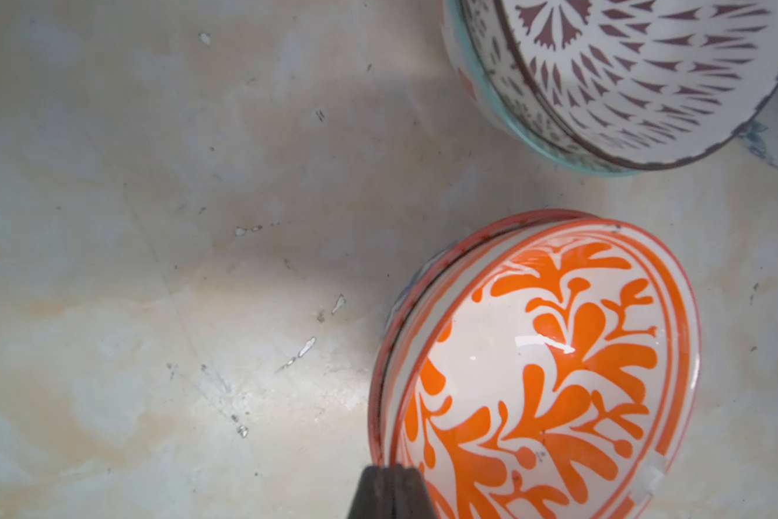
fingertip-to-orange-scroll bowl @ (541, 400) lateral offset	right: 6.6 centimetres
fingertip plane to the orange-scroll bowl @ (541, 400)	5.1 centimetres
